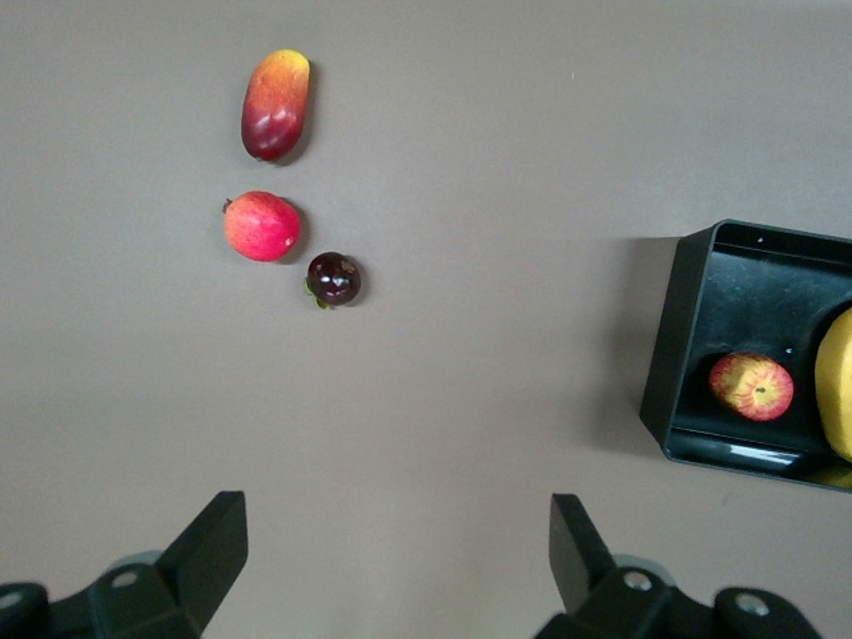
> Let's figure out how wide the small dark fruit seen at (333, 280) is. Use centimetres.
6.1 cm
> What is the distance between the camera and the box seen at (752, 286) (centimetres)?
58.5 cm
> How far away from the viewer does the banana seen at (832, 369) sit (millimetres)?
560 mm
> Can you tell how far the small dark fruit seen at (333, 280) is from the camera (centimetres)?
56.5 cm
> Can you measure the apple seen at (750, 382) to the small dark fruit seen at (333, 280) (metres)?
0.453 m
